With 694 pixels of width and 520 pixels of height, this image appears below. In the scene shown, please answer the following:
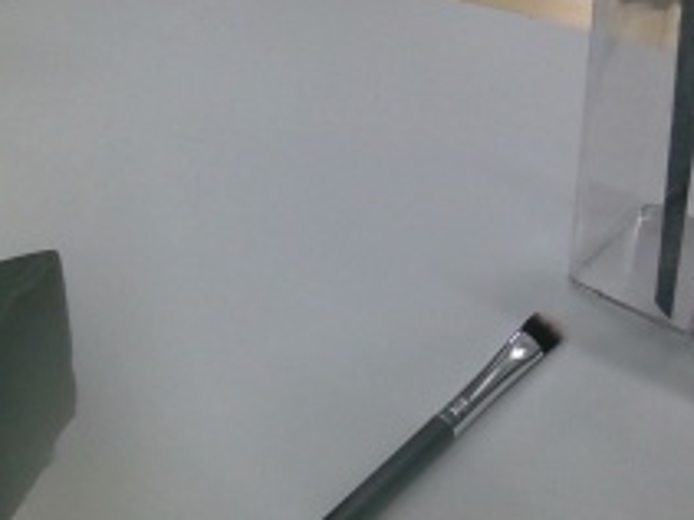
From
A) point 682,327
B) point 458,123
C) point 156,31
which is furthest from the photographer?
point 156,31

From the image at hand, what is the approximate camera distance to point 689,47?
6.49 inches

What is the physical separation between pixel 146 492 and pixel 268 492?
0.032m

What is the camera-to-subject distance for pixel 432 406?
197mm

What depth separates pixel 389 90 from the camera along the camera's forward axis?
1.166ft

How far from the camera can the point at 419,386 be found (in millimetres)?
203

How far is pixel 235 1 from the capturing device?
1.604 feet

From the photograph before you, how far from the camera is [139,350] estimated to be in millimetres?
227

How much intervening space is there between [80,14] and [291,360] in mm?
390

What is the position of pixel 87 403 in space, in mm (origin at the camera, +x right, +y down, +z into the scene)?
(-76, 42, 211)

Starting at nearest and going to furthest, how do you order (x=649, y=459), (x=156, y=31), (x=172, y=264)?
(x=649, y=459), (x=172, y=264), (x=156, y=31)

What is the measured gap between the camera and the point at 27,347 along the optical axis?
0.076m

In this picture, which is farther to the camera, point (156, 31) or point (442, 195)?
point (156, 31)

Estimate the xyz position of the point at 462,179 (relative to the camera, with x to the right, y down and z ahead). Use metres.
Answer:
(0.046, -0.032, 0.286)

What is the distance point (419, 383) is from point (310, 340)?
38 mm

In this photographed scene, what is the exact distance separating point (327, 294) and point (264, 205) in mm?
63

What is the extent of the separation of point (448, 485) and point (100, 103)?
288 millimetres

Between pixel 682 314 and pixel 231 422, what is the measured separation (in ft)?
0.431

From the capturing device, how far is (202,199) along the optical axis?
0.293 metres

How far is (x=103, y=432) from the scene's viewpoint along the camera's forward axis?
0.202 meters

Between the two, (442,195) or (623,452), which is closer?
(623,452)

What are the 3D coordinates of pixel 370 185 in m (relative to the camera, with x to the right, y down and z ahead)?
(0.009, -0.030, 0.288)

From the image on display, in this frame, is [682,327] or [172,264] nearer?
[682,327]
